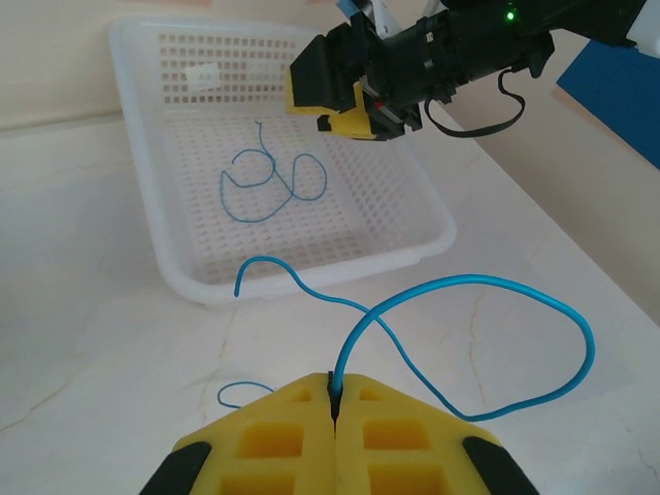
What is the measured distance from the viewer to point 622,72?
1.716ft

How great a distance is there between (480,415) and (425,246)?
177mm

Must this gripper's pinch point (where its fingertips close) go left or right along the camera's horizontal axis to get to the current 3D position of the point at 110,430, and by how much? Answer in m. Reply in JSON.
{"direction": "left", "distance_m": 0.166}

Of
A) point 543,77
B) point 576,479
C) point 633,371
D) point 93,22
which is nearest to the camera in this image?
point 576,479

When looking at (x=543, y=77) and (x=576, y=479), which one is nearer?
(x=576, y=479)

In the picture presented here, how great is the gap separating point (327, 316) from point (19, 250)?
0.28 meters

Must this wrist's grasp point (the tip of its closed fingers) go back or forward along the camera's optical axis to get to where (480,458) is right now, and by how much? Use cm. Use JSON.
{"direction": "back", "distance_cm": 3.5}

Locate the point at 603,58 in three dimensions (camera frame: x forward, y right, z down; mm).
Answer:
(534, 363, -251)

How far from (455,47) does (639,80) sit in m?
0.39

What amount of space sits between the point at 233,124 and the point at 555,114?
18.53 inches

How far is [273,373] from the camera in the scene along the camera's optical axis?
359 millimetres

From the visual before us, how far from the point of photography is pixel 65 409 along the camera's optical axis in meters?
0.30

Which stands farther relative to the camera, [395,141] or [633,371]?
[633,371]

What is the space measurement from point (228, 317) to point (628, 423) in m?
0.44

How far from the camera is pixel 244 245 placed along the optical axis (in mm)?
418

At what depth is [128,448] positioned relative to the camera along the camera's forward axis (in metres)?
0.30

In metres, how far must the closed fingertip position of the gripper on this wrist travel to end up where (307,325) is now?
0.30

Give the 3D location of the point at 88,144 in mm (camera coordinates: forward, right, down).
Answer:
(440, -266, -112)

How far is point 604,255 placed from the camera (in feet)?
2.00

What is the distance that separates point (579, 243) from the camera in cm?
63.3

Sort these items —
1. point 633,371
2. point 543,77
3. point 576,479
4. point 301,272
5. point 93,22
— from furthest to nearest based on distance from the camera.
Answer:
point 543,77, point 633,371, point 93,22, point 576,479, point 301,272

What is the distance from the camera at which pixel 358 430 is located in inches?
2.67

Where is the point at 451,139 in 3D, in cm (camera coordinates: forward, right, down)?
(65.1, 19.4, -17.2)

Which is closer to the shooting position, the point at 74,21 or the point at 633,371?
the point at 74,21

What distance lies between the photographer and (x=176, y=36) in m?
0.45

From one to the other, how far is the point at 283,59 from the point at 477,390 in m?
0.45

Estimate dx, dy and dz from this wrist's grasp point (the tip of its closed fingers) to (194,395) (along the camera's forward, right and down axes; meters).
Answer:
(0.236, -0.113, 0.087)
